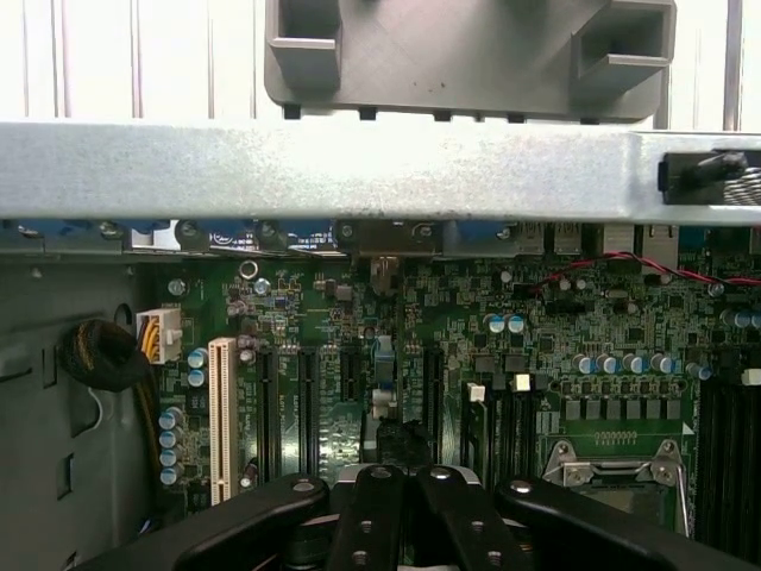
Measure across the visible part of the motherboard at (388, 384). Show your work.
Real size ≈ 27.3 cm
Edges: (160, 375), (699, 398)
Apparent size = √((699 - 160)² + (398 - 375)²) = 539 px
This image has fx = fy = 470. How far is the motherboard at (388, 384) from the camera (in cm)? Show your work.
Distance from the camera = focal length · real size / apparent size = 470 · 27.3 / 539 = 23.8 cm
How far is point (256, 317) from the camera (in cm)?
23.0
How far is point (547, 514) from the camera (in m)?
0.09
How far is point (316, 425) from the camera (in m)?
0.23
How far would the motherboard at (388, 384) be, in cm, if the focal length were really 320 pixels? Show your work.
Distance from the camera = focal length · real size / apparent size = 320 · 27.3 / 539 = 16.2 cm
